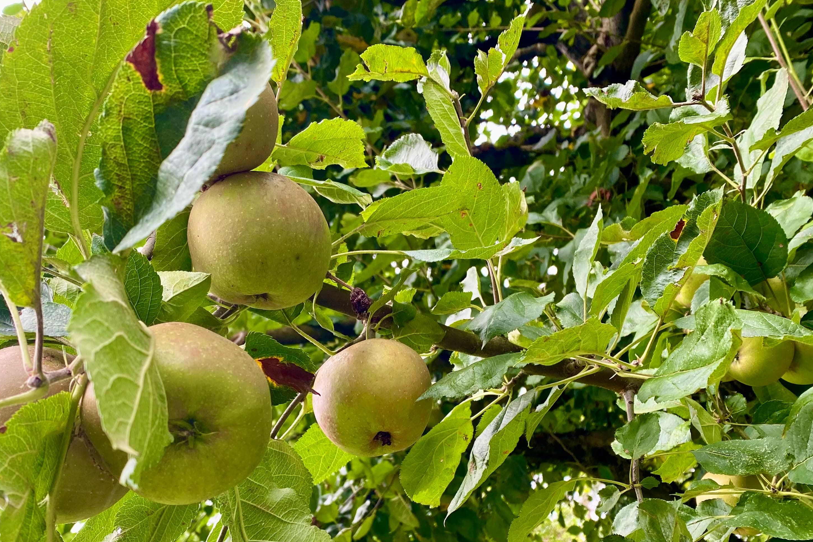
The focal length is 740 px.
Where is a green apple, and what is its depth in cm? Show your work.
Location: (198, 416)
Opposite edges: (175, 504), (220, 337)
Apparent size = sqrt((220 - 175)^2 + (504 - 337)^2) = 173 px
Real size: about 6.4 cm
Distance from the camera = focal length * real size / apparent size = 740 * 6.4 / 173 = 27.4 cm
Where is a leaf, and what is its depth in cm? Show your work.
Location: (120, 367)
Opposite edges: (90, 260), (148, 465)
Apparent size = sqrt((148 - 90)^2 + (465 - 260)^2) = 213 px
Real size: about 6.0 cm
Distance from the camera = focal length * real size / apparent size = 740 * 6.0 / 213 = 20.8 cm
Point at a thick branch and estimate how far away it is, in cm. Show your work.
Location: (490, 348)
Opposite edges: (317, 296), (638, 386)
Apparent size = sqrt((638 - 317)^2 + (386 - 296)^2) = 333 px
Real size: about 20.0 cm
Distance from the camera = focal length * real size / apparent size = 740 * 20.0 / 333 = 44.4 cm
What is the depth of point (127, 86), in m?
0.250
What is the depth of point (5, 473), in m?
0.236
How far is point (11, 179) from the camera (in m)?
0.233
